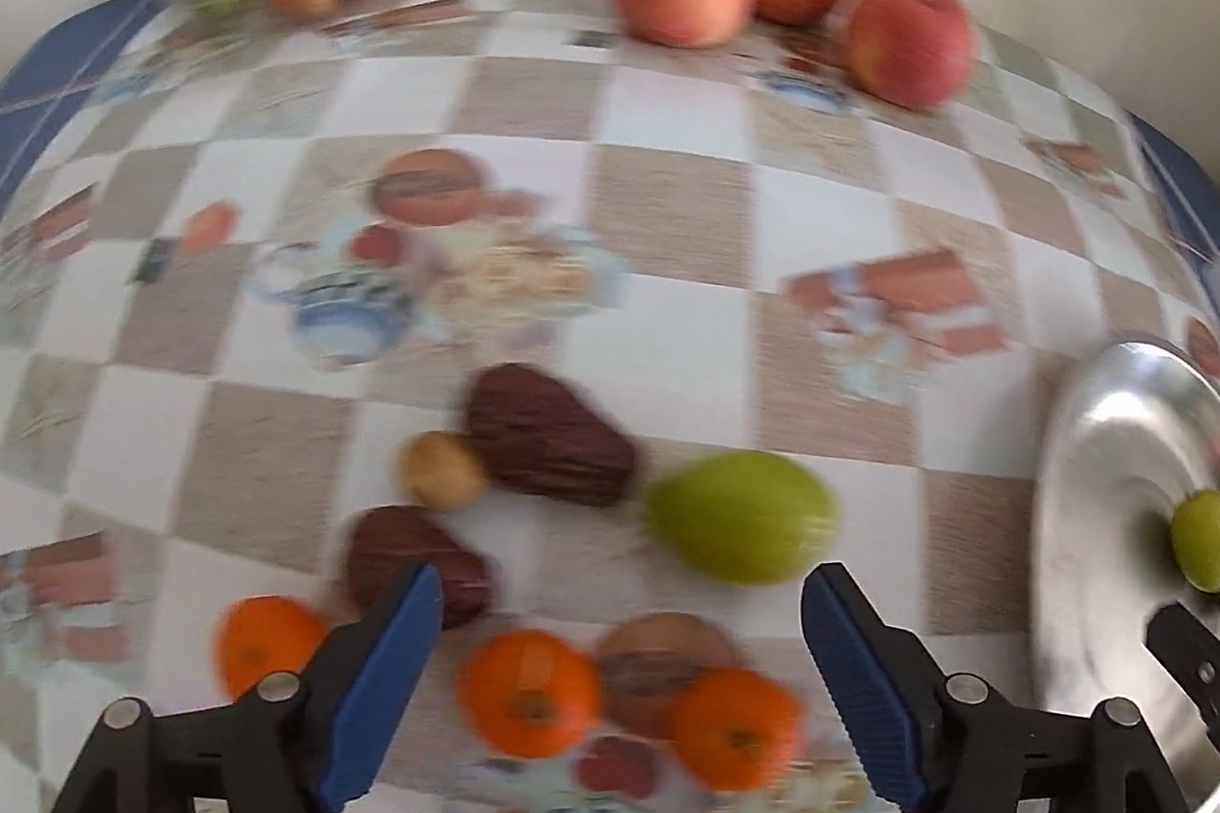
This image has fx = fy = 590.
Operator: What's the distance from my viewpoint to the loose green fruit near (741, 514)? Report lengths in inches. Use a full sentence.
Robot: The loose green fruit near (741, 514) appears at a camera distance of 6.0 in.
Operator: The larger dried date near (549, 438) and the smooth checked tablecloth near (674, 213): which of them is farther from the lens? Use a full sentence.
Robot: Between the larger dried date near (549, 438) and the smooth checked tablecloth near (674, 213), the greater distance from the camera belongs to the smooth checked tablecloth.
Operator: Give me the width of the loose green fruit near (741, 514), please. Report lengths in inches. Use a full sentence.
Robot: The loose green fruit near (741, 514) is approximately 1.5 in in width.
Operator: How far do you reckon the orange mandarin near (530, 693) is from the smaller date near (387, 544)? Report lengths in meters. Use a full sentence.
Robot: Taking depth into account, the orange mandarin near (530, 693) and the smaller date near (387, 544) are 0.053 m apart.
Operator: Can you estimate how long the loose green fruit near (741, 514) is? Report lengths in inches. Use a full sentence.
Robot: At its longest, the loose green fruit near (741, 514) measures roughly 2.2 in.
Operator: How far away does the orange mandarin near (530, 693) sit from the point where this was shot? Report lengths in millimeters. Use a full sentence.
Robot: The estimated depth of the orange mandarin near (530, 693) from the camera is 132 mm.
